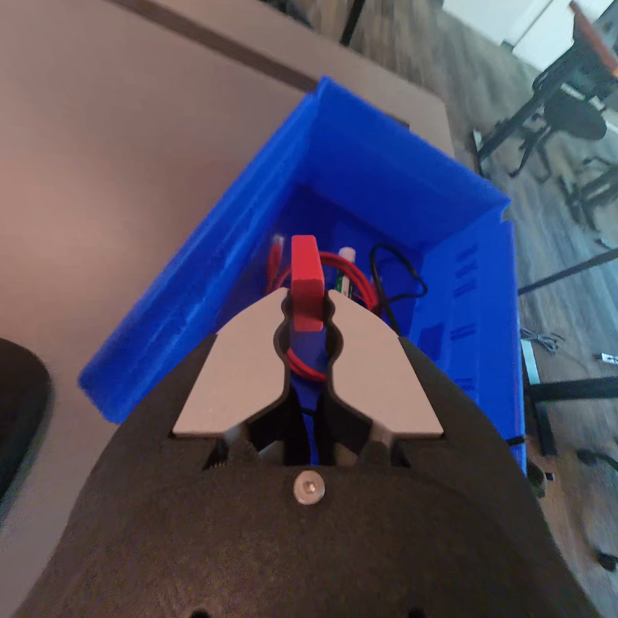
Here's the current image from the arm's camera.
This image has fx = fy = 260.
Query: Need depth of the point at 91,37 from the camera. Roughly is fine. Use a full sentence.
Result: From where the picture was taken, the point at 91,37 is about 29 centimetres away.
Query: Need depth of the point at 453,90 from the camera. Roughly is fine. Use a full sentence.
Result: From where the picture was taken, the point at 453,90 is about 237 centimetres away.
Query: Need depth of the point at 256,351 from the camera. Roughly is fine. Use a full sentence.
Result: From where the picture was taken, the point at 256,351 is about 9 centimetres away.
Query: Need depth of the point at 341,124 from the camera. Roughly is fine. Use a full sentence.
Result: From where the picture was taken, the point at 341,124 is about 24 centimetres away.
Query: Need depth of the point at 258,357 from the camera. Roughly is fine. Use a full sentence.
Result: From where the picture was taken, the point at 258,357 is about 9 centimetres away.
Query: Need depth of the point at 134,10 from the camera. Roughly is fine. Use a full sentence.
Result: From where the picture was taken, the point at 134,10 is about 32 centimetres away.
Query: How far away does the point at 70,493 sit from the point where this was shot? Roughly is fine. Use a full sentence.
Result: The point at 70,493 sits 15 centimetres from the camera.
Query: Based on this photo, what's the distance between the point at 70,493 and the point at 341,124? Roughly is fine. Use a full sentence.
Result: The distance of the point at 70,493 from the point at 341,124 is about 34 centimetres.
